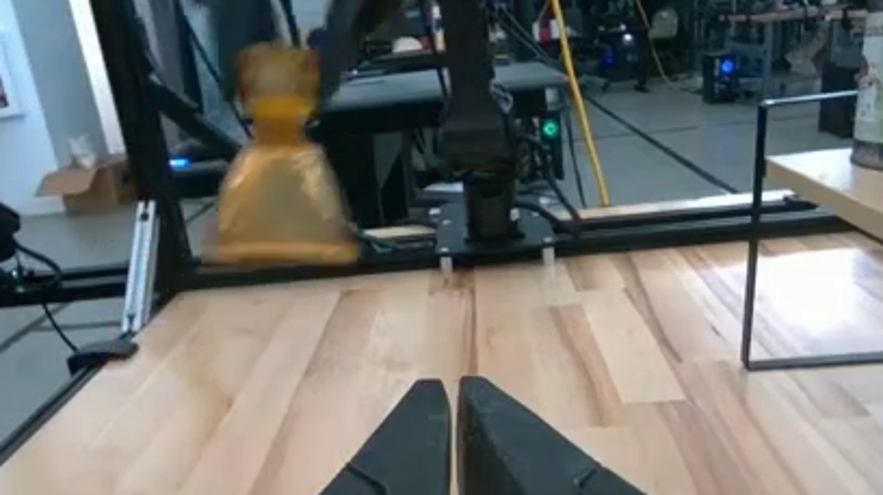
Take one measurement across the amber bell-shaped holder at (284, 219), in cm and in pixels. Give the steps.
Actual span ≈ 9.4 cm
Edge pixels: (281, 46), (281, 262)
Span in pixels = 262 - 46 = 216 px
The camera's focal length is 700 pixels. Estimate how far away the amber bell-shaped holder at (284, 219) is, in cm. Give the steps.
Depth = focal length × actual span / span in pixels = 700 × 9.4 / 216 = 30.5 cm
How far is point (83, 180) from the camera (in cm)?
536.2
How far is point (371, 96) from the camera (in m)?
1.235
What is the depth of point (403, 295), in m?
0.700
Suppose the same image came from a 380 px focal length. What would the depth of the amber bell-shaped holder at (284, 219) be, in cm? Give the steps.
Depth = focal length × actual span / span in pixels = 380 × 9.4 / 216 = 16.5 cm
